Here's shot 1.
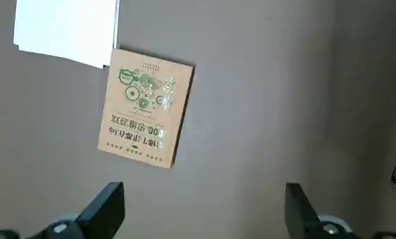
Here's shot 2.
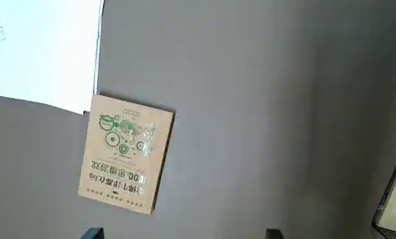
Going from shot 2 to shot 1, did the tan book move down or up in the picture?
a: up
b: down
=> a: up
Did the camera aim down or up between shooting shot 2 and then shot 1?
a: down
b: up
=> a: down
